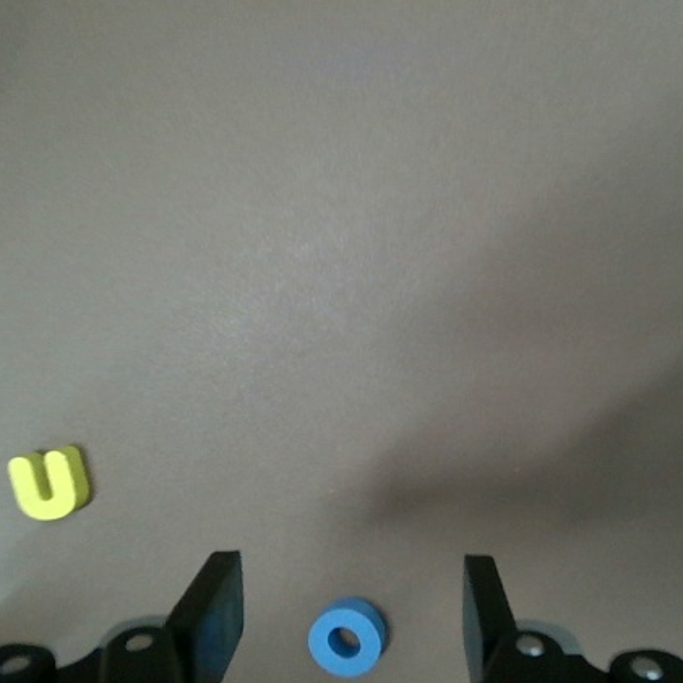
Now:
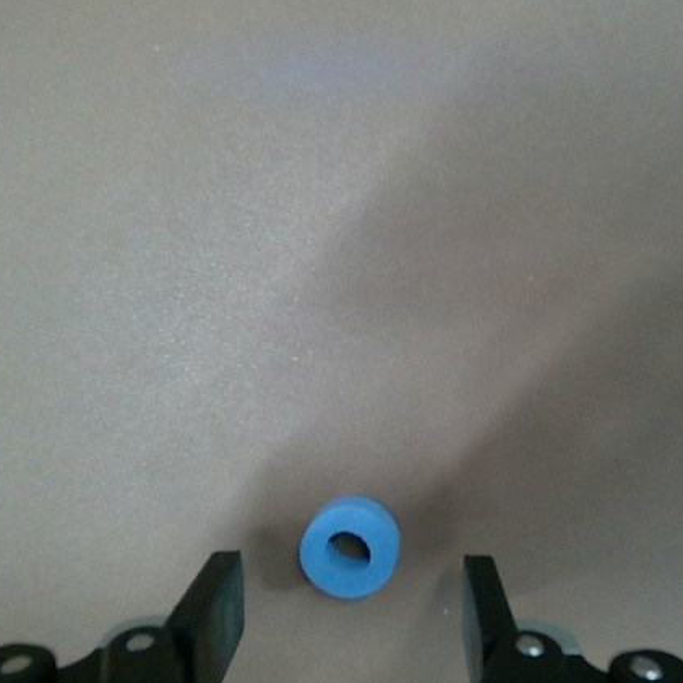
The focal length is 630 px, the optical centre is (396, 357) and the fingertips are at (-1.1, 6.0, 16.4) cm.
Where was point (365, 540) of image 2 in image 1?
[358, 635]
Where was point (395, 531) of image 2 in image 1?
[380, 632]
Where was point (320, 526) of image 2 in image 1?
[325, 620]
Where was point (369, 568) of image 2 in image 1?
[358, 657]
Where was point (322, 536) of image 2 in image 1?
[326, 628]
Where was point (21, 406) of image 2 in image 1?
[124, 473]
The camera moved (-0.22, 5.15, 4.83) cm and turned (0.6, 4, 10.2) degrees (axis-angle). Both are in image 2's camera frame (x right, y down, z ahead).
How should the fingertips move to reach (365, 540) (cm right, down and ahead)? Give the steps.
Match in image 1: (358, 635)
Lens distortion: small
Without the rotation = (358, 635) rotated by (-0.6, -4, -10.2) degrees = (365, 650)
Shift in y = 650 - 540 = 110 px
Pixels from centre = 650 - 357 = 293 px
Depth = (focal length * move down - pixels from centre * move ahead) / shift = (630 * 5.15 - 293 * 4.83) / 110 = (3244.5 - 1415.19) / 110 = 1829.31 / 110 = 16.6 cm
Right of the camera = (x - centre x) * depth / focal length = (365 - 396) * 16.6 / 630 = -0.8 cm
Down from the camera = (y - centre y) * depth / focal length = (540 - 357) * 16.6 / 630 = 4.8 cm
From the fingertips = (right, down, depth) - fingertips = (-0.8, 4.8, 16.6) - (-1.1, 6.0, 16.4) = (0.3, -1.2, 0.2) cm
Between the fingers? maybe
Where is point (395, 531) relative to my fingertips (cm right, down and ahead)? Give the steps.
Match in image 1: (380, 632)
Lens distortion: small
Without the rotation = (380, 632) rotated by (-0.6, -4, -10.2) degrees = (386, 643)
Shift in y = 643 - 531 = 112 px
Pixels from centre = 643 - 357 = 286 px
Depth = (focal length * move down - pixels from centre * move ahead) / shift = (630 * 5.15 - 286 * 4.83) / 112 = (3244.5 - 1381.38) / 112 = 1863.12 / 112 = 16.6 cm
Right of the camera = (x - centre x) * depth / focal length = (395 - 396) * 16.6 / 630 = 0.0 cm
Down from the camera = (y - centre y) * depth / focal length = (531 - 357) * 16.6 / 630 = 4.6 cm
From the fingertips = (right, down, depth) - fingertips = (0.0, 4.6, 16.6) - (-1.1, 6.0, 16.4) = (1.1, -1.4, 0.2) cm
Between the fingers? maybe
